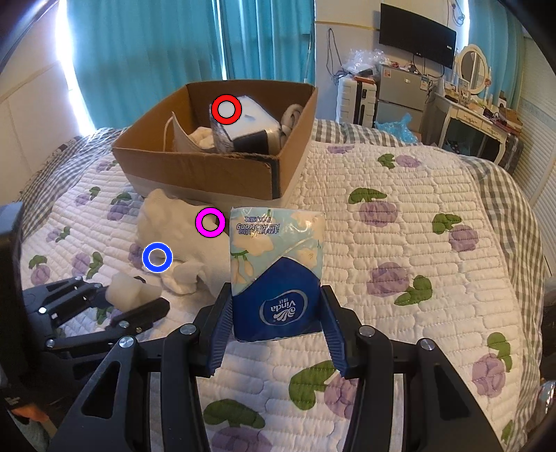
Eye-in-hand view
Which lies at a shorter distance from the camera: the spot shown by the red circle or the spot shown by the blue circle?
Pretty sure it's the spot shown by the red circle.
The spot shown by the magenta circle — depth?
Maybe 201 millimeters.
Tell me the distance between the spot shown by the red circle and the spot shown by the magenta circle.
About 110 millimeters.
